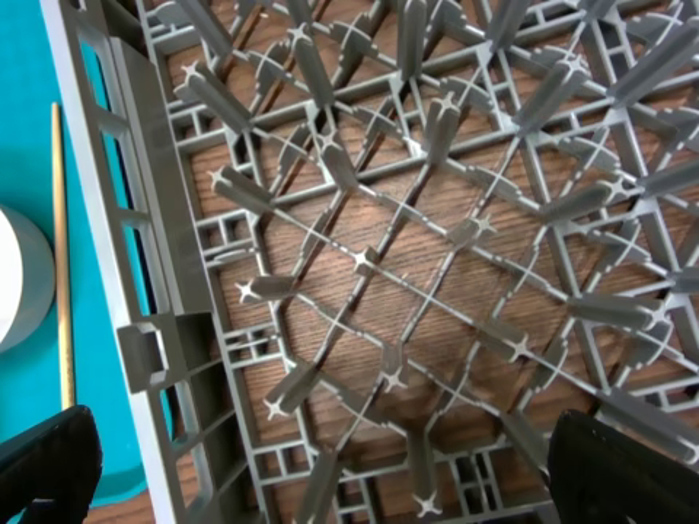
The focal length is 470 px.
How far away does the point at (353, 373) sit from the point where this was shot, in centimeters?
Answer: Around 29.1 centimeters.
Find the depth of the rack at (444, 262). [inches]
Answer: Around 11.0 inches.
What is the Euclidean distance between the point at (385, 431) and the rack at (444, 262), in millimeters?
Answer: Around 107 millimeters.
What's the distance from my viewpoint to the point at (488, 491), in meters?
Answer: Around 0.271 meters.
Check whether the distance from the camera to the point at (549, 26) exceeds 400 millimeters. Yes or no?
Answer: No.
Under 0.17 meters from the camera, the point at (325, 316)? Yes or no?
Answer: No.
